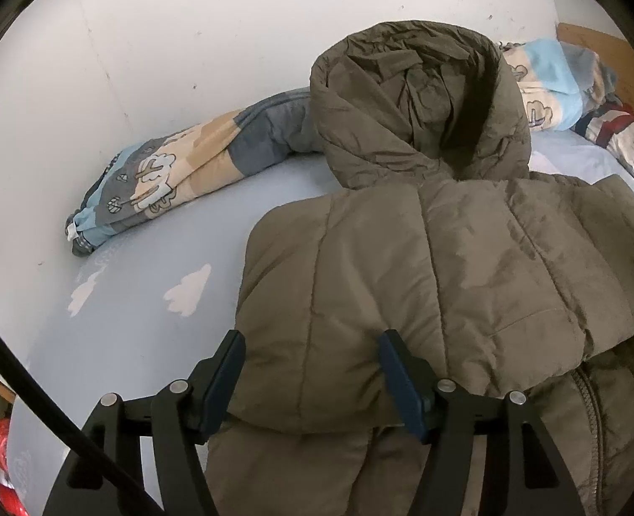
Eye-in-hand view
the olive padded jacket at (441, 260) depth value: 13.3 cm
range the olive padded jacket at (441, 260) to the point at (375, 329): 5.4 cm
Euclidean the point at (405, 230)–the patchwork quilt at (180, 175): 49.3 cm
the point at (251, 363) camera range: 13.6 cm
